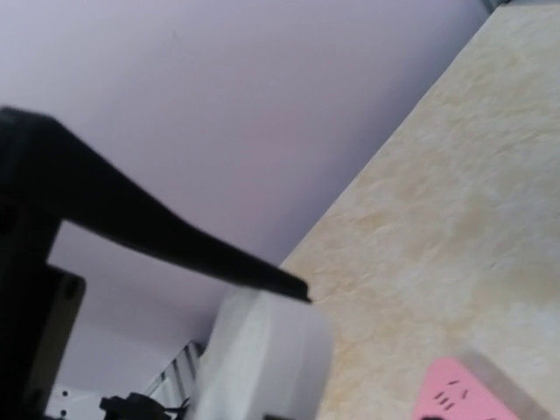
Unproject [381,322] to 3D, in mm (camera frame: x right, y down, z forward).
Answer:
(105, 111, 428)

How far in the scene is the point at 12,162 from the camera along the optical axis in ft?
0.289

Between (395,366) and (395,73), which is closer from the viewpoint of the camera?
(395,366)

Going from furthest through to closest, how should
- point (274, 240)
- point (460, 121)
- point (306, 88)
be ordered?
point (274, 240) > point (306, 88) > point (460, 121)

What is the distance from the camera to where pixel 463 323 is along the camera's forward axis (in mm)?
362

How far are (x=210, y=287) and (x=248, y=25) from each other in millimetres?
370

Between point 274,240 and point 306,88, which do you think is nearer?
point 306,88

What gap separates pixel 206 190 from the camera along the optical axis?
0.601 meters

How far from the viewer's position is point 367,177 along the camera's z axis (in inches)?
23.45

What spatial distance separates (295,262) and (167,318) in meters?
0.213

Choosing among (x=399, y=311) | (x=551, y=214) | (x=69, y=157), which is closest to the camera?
(x=69, y=157)

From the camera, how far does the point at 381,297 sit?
44.7 centimetres

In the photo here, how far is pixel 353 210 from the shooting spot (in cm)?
57.4

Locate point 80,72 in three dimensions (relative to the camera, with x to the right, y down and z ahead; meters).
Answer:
(-0.236, -0.166, 0.499)

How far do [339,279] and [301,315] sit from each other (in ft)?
1.391

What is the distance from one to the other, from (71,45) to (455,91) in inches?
19.40

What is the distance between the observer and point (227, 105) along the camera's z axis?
22.59 inches

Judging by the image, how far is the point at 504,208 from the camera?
1.313 ft

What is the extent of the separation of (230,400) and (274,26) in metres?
0.547

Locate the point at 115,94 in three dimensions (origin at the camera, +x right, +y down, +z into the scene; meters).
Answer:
(-0.197, -0.143, 0.521)

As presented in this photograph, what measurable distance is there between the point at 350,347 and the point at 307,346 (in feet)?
1.209

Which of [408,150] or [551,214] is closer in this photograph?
[551,214]

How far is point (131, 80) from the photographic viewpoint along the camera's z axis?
20.57 inches
